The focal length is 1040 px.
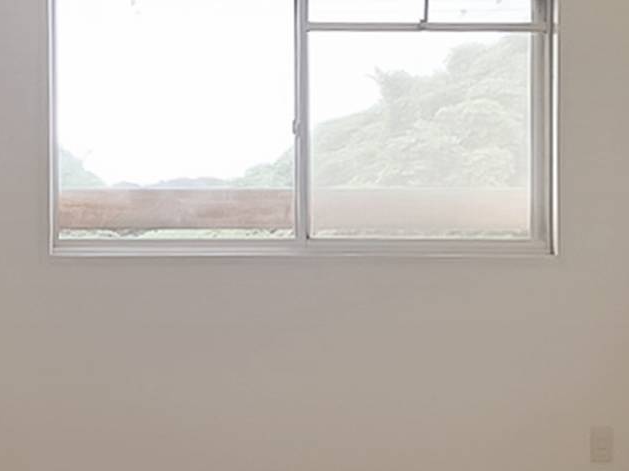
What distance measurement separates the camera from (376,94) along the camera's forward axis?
4234 mm

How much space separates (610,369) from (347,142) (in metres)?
1.40

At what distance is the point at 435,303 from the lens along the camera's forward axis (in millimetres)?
4192

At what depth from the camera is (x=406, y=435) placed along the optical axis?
4.20 m

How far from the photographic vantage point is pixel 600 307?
13.9ft

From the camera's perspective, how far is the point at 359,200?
14.0 ft

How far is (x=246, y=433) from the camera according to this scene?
4.16 m

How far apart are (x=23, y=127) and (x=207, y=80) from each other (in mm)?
752

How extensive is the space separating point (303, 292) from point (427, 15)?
4.04 feet

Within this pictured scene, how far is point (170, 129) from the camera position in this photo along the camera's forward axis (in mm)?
4187

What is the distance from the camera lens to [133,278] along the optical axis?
4112 millimetres

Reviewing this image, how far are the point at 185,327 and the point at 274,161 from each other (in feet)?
2.48

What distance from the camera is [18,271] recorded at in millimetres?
4074

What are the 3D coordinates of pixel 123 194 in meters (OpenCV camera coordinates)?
(-0.77, -0.17, 4.19)

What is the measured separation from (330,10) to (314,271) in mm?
1065

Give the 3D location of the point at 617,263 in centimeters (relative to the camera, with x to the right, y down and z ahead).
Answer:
(122, 11, 423)

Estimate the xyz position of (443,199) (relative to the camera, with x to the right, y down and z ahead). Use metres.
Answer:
(0.53, -0.15, 4.28)

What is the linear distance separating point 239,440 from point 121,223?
38.7 inches
